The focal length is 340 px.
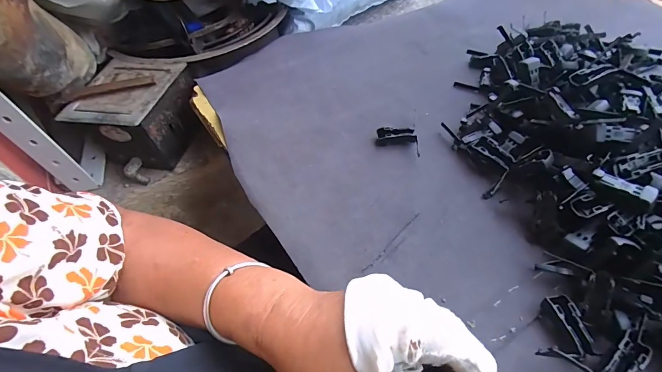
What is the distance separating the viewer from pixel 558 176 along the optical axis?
339mm

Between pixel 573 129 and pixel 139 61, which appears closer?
pixel 573 129

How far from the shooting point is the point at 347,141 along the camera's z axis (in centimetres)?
43.5

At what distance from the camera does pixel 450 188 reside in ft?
1.257

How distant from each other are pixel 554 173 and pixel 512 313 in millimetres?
148

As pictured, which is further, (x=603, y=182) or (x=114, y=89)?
(x=114, y=89)

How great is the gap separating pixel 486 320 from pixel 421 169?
0.179m

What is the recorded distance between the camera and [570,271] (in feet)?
0.969

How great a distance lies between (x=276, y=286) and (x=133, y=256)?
0.385ft

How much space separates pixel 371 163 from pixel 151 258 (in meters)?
0.255

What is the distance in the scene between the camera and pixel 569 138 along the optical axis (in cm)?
34.6

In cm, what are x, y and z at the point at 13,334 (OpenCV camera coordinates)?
(-14.1, 6.6, 15.2)

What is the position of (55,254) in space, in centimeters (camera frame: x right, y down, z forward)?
(-16.5, 4.1, 20.6)

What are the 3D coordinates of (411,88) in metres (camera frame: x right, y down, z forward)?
(0.117, -0.140, 0.498)

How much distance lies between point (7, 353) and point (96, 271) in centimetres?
9.7

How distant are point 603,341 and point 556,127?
21.1 cm

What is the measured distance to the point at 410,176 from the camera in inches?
15.49

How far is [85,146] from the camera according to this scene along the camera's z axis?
0.566 meters

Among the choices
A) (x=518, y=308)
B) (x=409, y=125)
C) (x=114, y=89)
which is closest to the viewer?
(x=518, y=308)

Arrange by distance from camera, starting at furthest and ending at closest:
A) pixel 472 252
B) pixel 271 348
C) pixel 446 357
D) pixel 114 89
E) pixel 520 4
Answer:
pixel 520 4 > pixel 114 89 > pixel 472 252 > pixel 271 348 > pixel 446 357

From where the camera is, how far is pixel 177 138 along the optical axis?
553 millimetres

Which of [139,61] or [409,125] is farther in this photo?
[139,61]

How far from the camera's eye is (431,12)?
66.5 cm
